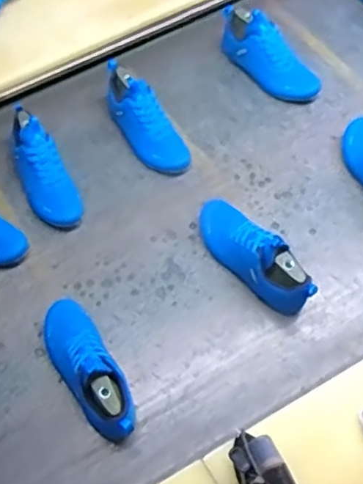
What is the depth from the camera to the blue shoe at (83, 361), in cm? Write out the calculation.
Edges: (50, 306), (127, 438)
True size across the line of sight ≈ 21.9 cm
Size in pixels = √((127 - 50)² + (438 - 306)²) = 153 px
Focal length ≈ 580 px
Depth = focal length × true size / size in pixels = 580 × 21.9 / 153 = 83.0 cm
